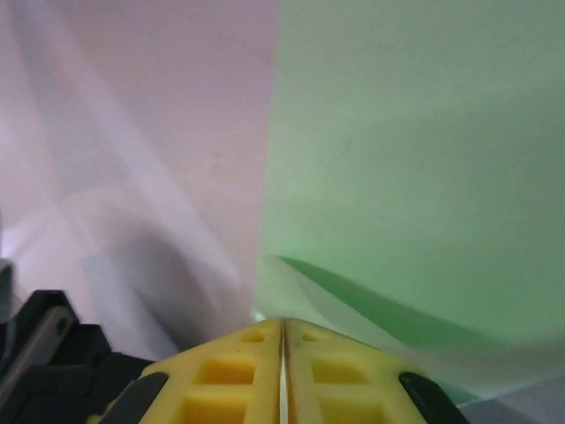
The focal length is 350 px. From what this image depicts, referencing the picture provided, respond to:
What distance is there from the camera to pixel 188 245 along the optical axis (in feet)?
0.391

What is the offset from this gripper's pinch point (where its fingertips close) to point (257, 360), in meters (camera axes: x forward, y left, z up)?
(-0.025, 0.006, 0.004)

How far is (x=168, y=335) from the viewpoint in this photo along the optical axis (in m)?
0.156

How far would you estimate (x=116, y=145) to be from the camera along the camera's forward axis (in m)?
0.132

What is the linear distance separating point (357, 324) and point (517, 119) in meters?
0.052

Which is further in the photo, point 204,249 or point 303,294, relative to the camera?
point 204,249

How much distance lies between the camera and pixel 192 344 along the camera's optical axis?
143 mm

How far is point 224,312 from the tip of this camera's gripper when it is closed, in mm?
30

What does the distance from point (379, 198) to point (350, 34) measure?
0.030m

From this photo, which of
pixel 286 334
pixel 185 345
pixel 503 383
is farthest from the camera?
pixel 185 345

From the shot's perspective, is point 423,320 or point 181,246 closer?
point 423,320

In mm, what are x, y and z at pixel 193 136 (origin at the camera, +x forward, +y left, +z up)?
(98, 25, 21)

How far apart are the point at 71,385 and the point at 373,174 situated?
0.352ft

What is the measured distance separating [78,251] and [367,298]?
0.644 feet

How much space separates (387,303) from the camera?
0.072 m

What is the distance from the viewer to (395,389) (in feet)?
0.193

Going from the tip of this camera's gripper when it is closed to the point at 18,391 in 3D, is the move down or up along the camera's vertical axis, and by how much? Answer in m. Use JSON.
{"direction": "down", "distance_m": 0.019}

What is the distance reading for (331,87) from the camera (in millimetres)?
65

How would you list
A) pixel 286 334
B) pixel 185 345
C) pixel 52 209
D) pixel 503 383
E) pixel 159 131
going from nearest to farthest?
pixel 503 383 → pixel 286 334 → pixel 159 131 → pixel 185 345 → pixel 52 209

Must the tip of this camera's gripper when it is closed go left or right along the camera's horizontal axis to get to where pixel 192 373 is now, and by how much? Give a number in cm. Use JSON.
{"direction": "left", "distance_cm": 1.8}

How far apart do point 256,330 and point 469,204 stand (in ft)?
0.177

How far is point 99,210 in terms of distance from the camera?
165 mm

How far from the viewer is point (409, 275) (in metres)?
0.067

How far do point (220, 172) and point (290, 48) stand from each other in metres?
0.039

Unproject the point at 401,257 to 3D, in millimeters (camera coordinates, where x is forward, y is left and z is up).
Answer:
(67, -23, -9)

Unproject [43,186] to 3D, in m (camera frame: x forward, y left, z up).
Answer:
(0.216, 0.149, 0.016)
